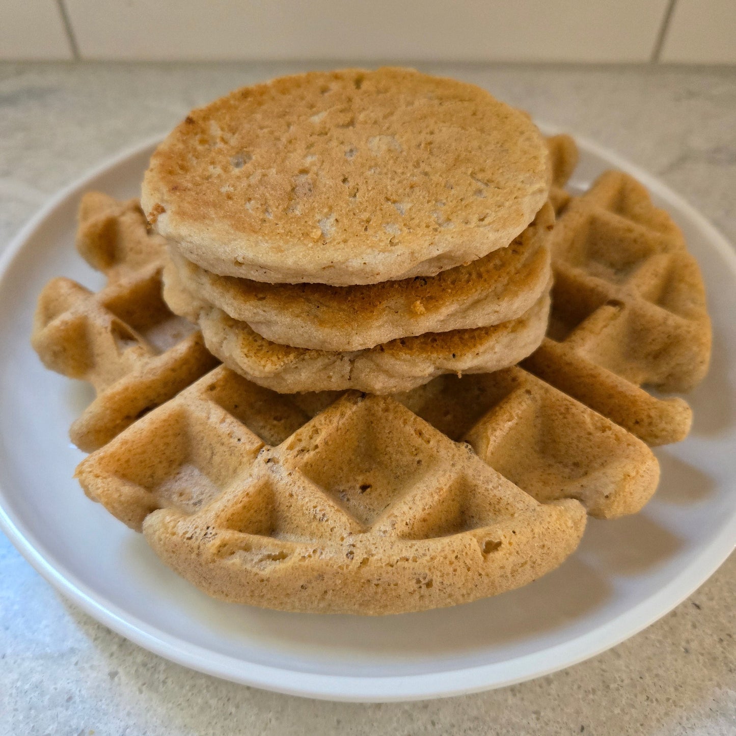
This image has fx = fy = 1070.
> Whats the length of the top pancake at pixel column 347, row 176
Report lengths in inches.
~3.9 in
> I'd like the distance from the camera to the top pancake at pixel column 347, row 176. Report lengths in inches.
~10.3 in
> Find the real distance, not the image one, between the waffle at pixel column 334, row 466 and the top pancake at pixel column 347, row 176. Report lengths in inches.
~2.8 in
